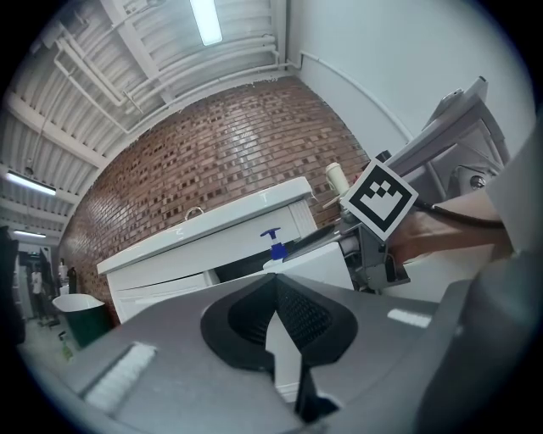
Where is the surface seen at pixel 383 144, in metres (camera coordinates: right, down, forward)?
(0.899, -0.582, 0.755)

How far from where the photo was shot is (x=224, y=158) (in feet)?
2.928

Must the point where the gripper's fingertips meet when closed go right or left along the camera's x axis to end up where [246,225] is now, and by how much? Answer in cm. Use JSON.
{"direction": "left", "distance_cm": 7.7}

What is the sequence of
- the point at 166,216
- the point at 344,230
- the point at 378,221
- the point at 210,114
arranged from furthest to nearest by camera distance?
the point at 210,114, the point at 166,216, the point at 344,230, the point at 378,221

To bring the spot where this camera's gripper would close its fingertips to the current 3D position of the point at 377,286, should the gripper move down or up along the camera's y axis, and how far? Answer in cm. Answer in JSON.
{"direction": "down", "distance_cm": 4.9}

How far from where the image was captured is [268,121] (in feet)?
3.186

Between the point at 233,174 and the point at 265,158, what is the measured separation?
0.259m

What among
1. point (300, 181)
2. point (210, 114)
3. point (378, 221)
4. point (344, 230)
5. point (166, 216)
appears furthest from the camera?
point (210, 114)

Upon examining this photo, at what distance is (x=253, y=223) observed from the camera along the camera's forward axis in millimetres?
338

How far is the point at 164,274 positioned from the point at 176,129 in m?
1.430

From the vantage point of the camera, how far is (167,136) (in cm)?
97.0

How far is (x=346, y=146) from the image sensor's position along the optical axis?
3.075 ft

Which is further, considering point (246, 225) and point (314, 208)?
point (314, 208)

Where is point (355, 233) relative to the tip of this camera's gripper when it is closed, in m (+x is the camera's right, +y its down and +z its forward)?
(0.090, -0.033, 0.024)

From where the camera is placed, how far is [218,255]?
0.322m

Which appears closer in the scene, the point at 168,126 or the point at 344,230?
the point at 344,230

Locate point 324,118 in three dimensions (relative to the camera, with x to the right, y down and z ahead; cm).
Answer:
(49.9, -94.3, 99.8)

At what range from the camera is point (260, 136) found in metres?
0.936

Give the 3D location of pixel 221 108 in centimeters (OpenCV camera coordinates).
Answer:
(-52.0, -109.3, 101.9)

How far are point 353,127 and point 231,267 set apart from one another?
145.7 centimetres

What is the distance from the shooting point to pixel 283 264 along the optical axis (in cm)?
12.4

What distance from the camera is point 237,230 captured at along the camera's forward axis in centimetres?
33.4

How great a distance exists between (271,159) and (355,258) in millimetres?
889

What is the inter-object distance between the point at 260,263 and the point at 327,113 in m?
1.466

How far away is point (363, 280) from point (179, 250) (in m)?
0.437

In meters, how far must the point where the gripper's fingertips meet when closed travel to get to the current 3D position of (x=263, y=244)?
0.225

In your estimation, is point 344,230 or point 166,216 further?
point 166,216
